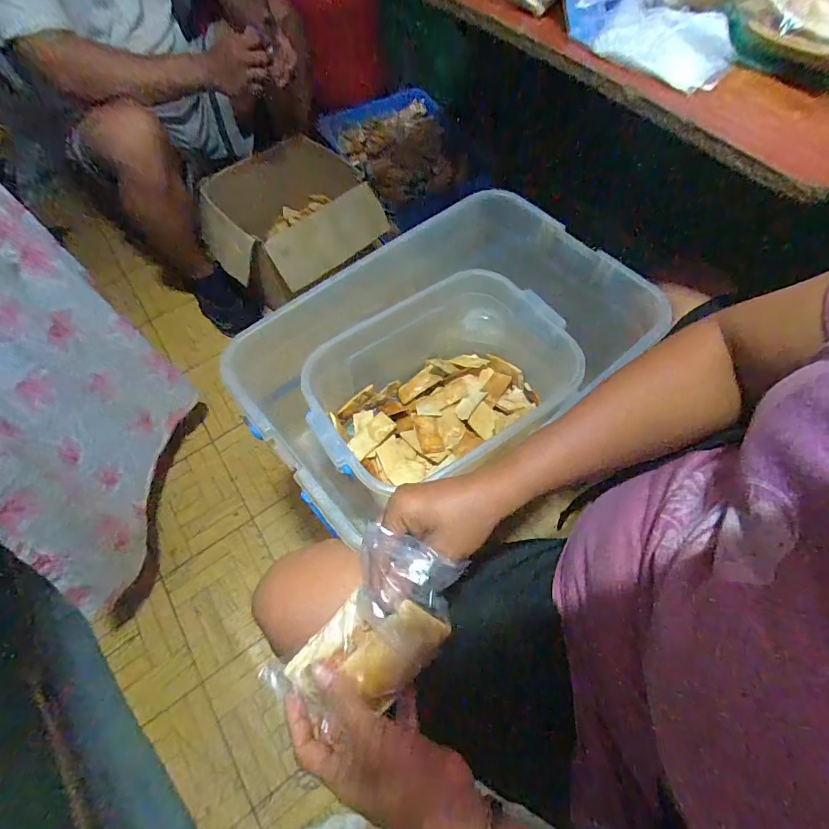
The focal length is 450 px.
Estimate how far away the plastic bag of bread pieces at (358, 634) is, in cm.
32.9
